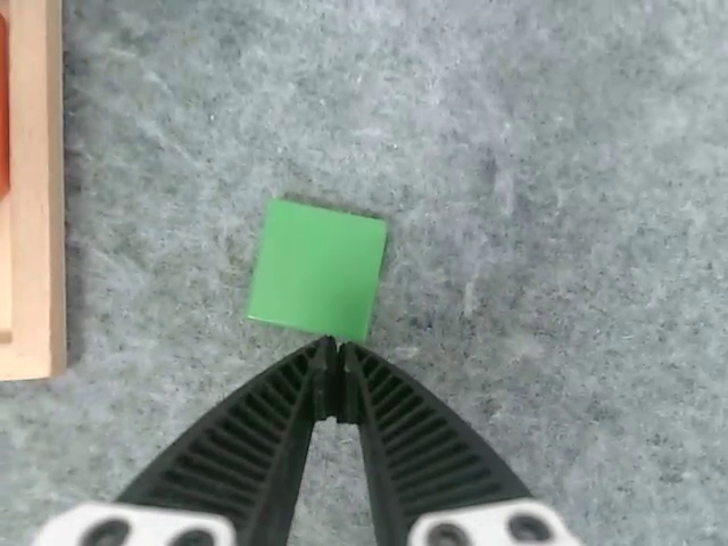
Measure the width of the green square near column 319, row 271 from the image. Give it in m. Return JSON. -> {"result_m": 0.036}
